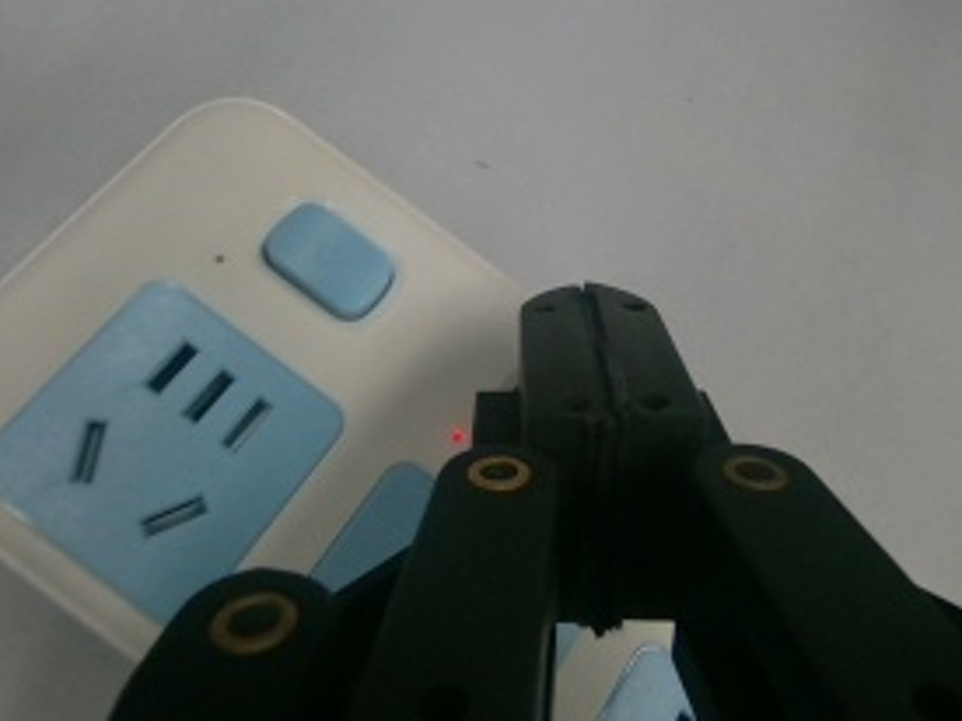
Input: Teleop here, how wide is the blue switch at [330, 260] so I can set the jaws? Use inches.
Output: 0.5 inches
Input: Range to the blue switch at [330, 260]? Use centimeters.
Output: 11.2 centimeters
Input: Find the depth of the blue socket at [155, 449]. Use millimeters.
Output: 100 millimeters
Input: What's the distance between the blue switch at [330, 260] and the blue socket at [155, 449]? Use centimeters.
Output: 3.5 centimeters
